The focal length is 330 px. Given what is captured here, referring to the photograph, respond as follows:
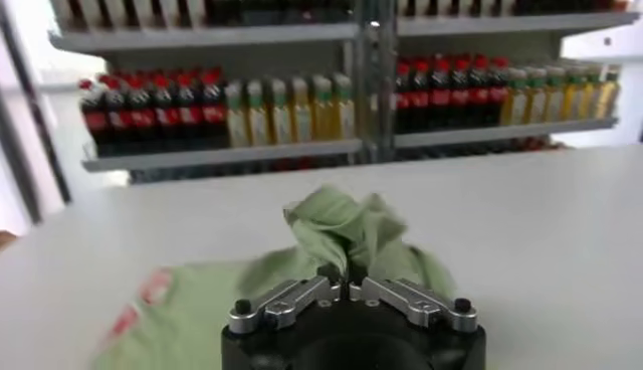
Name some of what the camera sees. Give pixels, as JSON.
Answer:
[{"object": "fabric", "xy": [347, 226]}]

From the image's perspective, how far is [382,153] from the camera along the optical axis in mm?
1055

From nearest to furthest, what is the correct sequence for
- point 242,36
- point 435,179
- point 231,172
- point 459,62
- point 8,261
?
point 8,261 → point 435,179 → point 242,36 → point 459,62 → point 231,172

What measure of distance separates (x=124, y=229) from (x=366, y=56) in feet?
2.628

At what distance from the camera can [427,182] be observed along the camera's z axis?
1.870 feet

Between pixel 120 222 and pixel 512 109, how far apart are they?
123.1 cm

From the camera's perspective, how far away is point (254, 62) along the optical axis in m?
1.280

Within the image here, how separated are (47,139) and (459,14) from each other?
4.251ft

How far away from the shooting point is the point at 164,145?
3.462 ft

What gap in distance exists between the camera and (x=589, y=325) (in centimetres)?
27.7

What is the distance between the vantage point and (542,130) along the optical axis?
117.5 cm

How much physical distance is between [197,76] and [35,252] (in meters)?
0.817

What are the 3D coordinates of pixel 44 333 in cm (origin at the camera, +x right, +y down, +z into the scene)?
(-24.6, 12.7, 29.2)

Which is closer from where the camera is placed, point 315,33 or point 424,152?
point 315,33

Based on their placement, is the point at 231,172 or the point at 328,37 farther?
the point at 231,172

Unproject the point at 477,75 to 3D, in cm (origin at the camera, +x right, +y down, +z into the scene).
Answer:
(52.9, -38.7, 111.5)

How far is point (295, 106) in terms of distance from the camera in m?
1.066

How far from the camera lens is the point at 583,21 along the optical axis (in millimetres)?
1086
